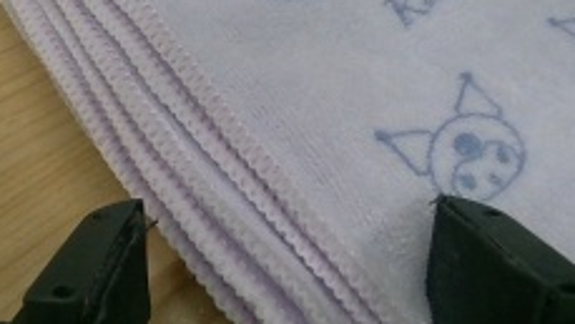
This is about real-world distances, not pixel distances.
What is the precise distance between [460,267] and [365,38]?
0.161 feet

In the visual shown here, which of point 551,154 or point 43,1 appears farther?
point 43,1

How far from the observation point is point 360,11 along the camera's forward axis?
0.114 metres

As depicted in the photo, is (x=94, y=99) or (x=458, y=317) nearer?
(x=458, y=317)

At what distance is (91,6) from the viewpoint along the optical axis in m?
0.107

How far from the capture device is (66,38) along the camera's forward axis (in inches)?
4.45

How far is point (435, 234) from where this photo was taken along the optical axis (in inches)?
3.56

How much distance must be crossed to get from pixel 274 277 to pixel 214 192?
0.058ft

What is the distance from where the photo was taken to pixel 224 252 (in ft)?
0.294

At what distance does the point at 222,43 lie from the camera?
0.104 m

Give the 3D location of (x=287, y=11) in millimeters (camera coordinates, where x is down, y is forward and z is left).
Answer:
(-30, 112, 0)

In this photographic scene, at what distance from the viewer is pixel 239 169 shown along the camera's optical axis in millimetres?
93

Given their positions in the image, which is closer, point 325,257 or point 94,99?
point 325,257

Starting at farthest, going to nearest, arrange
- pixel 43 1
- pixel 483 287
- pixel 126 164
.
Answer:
pixel 43 1 → pixel 126 164 → pixel 483 287

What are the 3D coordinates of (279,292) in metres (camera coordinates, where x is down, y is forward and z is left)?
(0.021, 0.087, 0.001)

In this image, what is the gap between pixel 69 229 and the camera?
4.71 inches

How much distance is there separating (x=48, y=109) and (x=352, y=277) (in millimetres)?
93

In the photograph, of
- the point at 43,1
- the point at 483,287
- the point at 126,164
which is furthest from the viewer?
the point at 43,1

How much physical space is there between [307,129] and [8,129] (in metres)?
0.080

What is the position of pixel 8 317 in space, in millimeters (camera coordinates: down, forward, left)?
(33, 108, 59)

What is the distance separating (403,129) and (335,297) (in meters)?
0.034

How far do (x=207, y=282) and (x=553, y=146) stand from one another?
2.63 inches

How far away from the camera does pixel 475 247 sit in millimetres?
81
